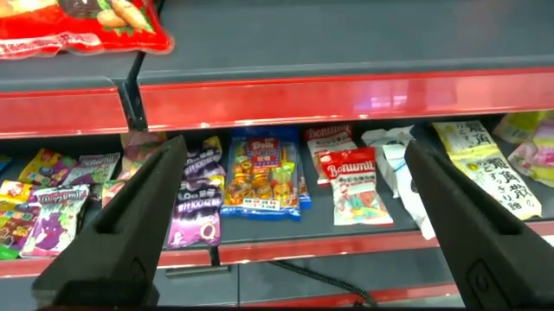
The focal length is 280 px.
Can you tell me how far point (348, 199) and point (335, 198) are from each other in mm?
28

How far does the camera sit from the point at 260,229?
55.4 centimetres

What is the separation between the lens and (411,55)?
24.1cm

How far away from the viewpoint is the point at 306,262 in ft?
2.849

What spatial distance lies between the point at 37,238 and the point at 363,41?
648 millimetres

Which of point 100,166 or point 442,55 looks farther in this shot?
point 100,166

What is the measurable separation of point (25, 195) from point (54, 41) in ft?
1.654

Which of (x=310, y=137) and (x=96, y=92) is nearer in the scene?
(x=96, y=92)

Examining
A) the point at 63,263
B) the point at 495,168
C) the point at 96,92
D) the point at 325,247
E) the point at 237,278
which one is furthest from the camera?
the point at 237,278

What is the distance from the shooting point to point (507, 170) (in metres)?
0.624

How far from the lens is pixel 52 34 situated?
0.240m

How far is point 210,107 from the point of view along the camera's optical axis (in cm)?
23.2

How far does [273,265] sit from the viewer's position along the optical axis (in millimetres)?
886

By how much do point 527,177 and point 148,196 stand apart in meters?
0.832

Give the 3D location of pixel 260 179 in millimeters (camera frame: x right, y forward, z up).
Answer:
(-31, 586, -38)

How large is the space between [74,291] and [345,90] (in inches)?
8.51

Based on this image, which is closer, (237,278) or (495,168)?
(495,168)

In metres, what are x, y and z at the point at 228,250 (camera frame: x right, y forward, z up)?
(-0.090, 0.541, -0.172)

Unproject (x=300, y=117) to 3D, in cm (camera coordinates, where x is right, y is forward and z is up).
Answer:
(2.1, 24.0, 3.6)

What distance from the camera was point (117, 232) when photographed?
8.1 cm

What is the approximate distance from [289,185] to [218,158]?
177 millimetres

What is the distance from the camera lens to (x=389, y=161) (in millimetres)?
579

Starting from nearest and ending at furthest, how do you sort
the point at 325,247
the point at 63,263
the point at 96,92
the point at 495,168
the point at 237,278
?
the point at 63,263
the point at 96,92
the point at 325,247
the point at 495,168
the point at 237,278
